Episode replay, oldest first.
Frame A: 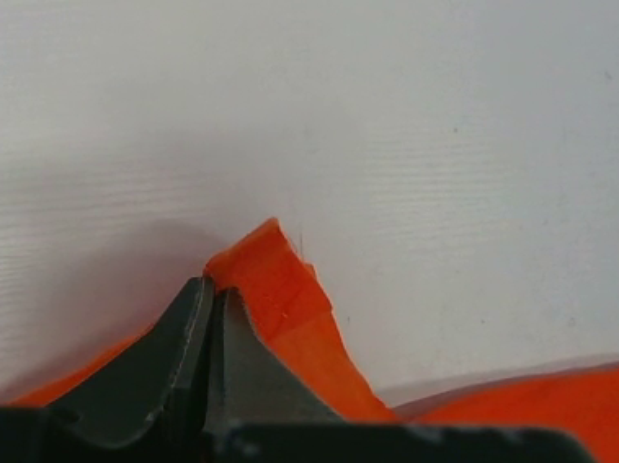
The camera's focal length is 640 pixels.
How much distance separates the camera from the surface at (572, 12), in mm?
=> 350 millimeters
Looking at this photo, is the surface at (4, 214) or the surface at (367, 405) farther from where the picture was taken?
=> the surface at (367, 405)
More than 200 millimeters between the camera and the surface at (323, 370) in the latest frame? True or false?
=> true
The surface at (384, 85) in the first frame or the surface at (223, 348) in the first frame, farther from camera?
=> the surface at (384, 85) in the first frame
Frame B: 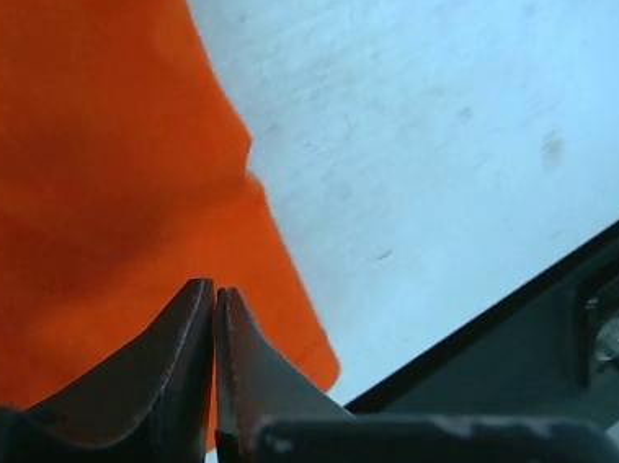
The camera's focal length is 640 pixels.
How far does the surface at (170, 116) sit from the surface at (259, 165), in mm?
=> 39 millimeters
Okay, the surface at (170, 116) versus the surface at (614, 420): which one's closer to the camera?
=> the surface at (170, 116)
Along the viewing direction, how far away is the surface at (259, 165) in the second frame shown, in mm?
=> 191 millimeters
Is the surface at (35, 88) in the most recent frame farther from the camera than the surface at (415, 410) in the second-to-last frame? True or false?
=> false
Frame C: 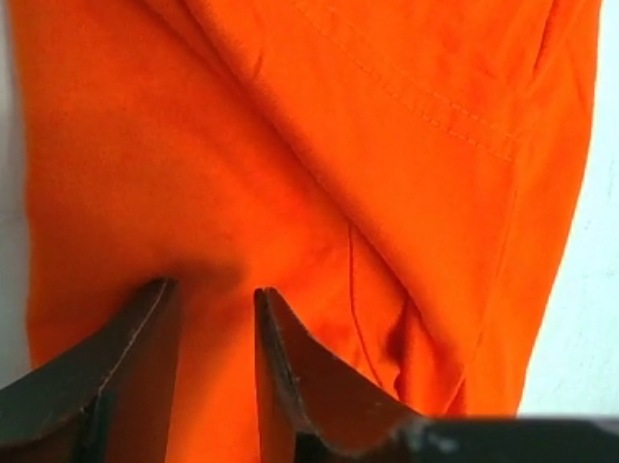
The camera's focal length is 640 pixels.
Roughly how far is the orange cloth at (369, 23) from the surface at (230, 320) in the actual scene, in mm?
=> 78 millimeters
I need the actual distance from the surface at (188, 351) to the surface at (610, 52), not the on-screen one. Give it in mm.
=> 218 millimeters
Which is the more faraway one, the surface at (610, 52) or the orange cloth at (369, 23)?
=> the surface at (610, 52)
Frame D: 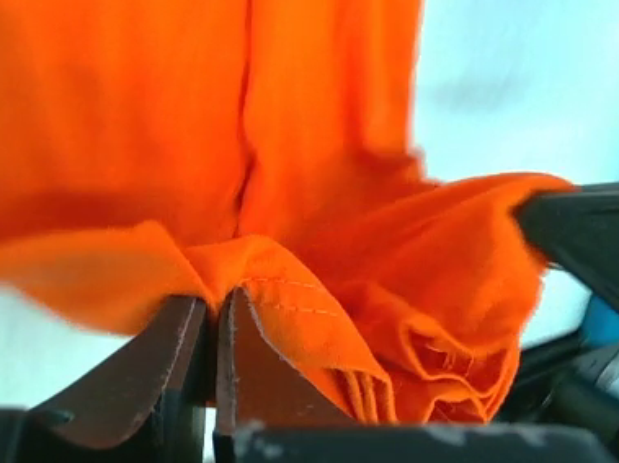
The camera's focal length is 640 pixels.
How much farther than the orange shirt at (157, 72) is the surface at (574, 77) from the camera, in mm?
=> 177 millimeters
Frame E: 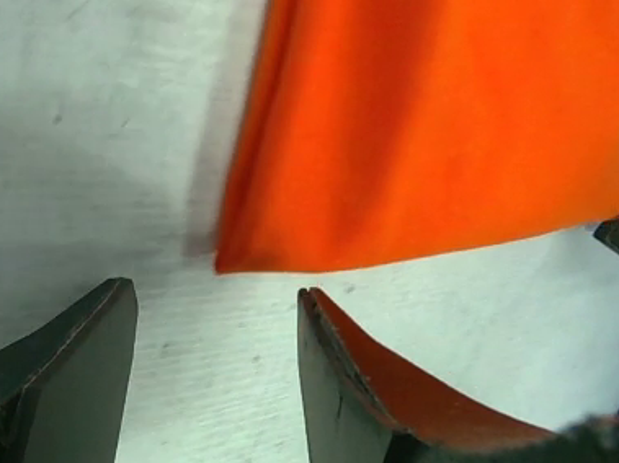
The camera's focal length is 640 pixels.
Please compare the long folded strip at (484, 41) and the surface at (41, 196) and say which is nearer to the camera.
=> the surface at (41, 196)
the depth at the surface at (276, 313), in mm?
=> 191 millimeters
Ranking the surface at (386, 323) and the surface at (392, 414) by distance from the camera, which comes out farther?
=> the surface at (386, 323)
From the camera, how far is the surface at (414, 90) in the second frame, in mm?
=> 214 millimeters
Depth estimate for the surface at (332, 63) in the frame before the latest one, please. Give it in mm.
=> 267 millimeters
